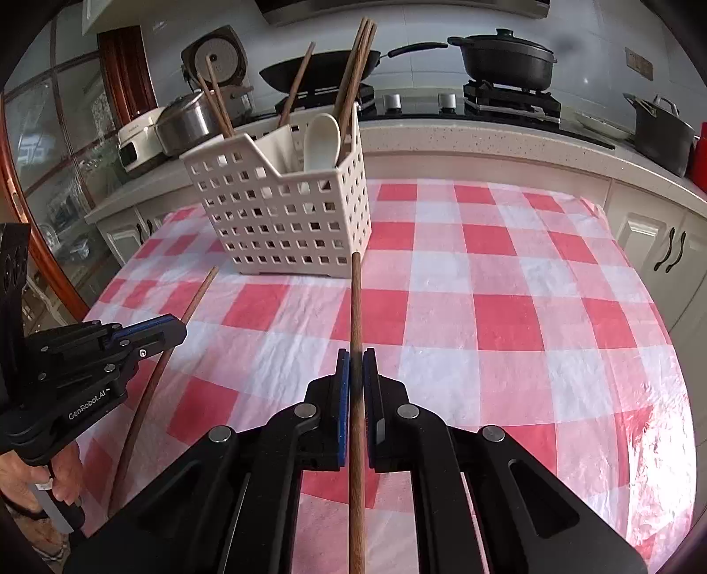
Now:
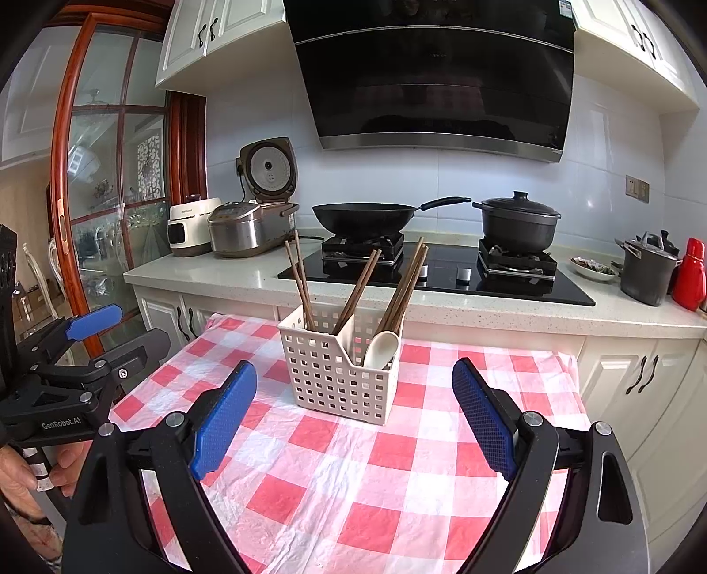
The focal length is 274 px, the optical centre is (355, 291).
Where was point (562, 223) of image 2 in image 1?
[558, 80]
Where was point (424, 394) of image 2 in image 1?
[413, 233]
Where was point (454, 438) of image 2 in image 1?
[468, 288]
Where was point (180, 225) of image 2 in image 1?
[130, 145]
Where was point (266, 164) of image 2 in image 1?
[211, 57]
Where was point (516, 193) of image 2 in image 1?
[499, 30]
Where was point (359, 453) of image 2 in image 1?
[317, 323]
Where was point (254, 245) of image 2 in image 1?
[205, 132]
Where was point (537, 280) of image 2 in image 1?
[540, 120]
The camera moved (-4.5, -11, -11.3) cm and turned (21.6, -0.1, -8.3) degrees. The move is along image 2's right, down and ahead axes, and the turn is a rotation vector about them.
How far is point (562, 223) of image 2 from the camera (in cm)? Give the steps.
Same point in image 1: (558, 80)
Lens distortion: too large to triangulate
Depth by eye ≈ 85.5 cm
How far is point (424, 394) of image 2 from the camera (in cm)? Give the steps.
Same point in image 1: (413, 233)
Lens distortion: too large to triangulate
Depth by eye ≈ 41.4 cm
